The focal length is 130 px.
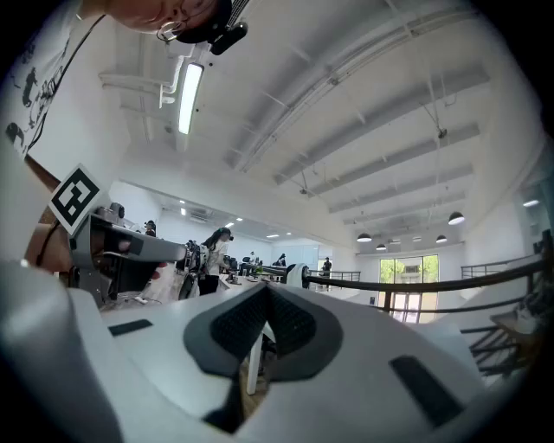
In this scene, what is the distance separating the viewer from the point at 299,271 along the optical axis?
1.46 metres

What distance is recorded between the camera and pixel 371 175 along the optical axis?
10.896 ft

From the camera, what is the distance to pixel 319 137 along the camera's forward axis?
2508 millimetres

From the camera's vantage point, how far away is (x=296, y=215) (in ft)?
15.15

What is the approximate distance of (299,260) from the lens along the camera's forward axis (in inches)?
231.80

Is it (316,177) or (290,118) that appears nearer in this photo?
(290,118)

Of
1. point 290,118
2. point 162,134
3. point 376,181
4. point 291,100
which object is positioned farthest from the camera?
point 376,181

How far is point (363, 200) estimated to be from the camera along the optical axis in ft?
14.66

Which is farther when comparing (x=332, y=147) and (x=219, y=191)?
(x=219, y=191)

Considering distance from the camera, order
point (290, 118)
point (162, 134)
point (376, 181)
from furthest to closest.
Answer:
point (376, 181), point (162, 134), point (290, 118)

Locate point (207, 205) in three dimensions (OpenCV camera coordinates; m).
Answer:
(-1.570, -0.379, 3.025)

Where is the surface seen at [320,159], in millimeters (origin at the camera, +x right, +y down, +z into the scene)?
(1207, -1489, 2888)

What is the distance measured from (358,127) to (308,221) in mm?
3495

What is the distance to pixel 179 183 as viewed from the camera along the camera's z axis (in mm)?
2743

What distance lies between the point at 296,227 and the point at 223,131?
140.48 inches

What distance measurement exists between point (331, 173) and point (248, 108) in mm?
2955

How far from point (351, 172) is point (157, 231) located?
27.371 feet

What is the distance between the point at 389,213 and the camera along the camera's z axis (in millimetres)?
4510

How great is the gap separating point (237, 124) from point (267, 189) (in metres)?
2.15

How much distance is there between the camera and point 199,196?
295.3 cm

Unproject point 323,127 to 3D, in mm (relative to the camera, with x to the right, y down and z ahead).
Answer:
(1090, -1946, 2276)

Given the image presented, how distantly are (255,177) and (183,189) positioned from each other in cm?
211.2

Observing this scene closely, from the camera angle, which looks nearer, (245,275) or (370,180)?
(245,275)
